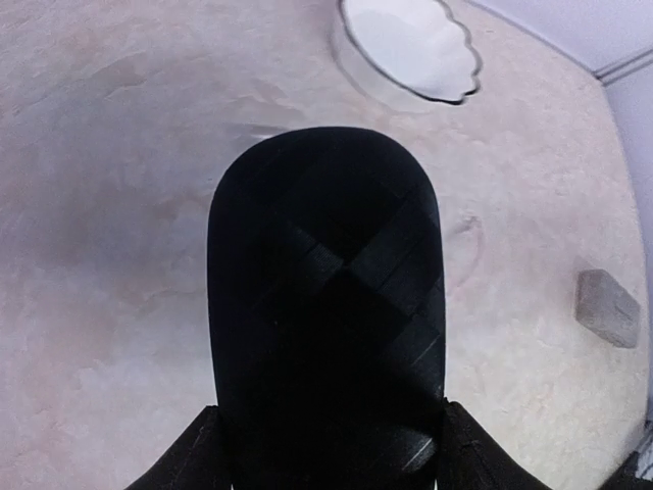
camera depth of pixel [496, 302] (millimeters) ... 300
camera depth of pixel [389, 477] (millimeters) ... 79
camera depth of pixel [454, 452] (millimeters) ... 75
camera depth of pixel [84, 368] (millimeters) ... 174
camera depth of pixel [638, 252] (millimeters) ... 468
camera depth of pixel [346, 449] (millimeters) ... 78
